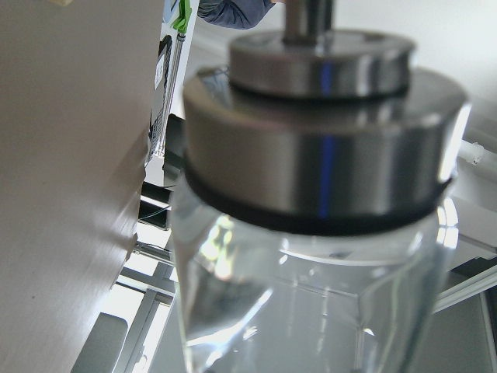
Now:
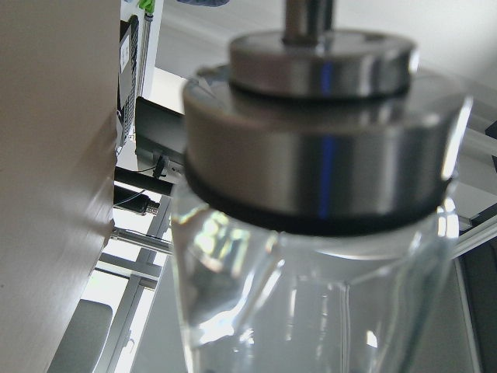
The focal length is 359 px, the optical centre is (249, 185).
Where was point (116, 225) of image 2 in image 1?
[138, 240]
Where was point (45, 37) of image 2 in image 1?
[93, 56]
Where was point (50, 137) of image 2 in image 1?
[89, 151]
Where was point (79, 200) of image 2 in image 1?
[109, 214]
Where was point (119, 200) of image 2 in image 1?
[145, 215]
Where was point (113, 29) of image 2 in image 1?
[153, 49]
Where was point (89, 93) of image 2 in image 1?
[127, 110]
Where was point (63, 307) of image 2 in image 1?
[84, 320]
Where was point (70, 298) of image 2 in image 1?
[91, 311]
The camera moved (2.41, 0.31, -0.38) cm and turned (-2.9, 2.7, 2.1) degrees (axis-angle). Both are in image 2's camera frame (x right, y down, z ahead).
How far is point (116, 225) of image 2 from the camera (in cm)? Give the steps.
Match in image 1: (138, 240)
Lens distortion: small
Corrected for the turn = (138, 240) rotated by (2.9, -2.7, -2.1) degrees = (122, 227)
Shift in x = 122 - 116 = 6 px, too small to triangulate
Estimated depth ≈ 120.0 cm
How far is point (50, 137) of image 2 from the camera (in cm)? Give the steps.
Match in image 1: (89, 151)
Lens distortion: small
Corrected for the turn = (89, 151) rotated by (2.9, -2.7, -2.1) degrees = (66, 138)
Shift in x = 66 - 50 = 16 px
Pixels from centre = 66 - 249 = -183 px
Depth = (focal length × move right - pixels from centre × move ahead) / shift = (359 × 2.41 - (-183) × (-0.38)) / 16 = (865.19 - 69.54) / 16 = 795.65 / 16 = 49.7 cm
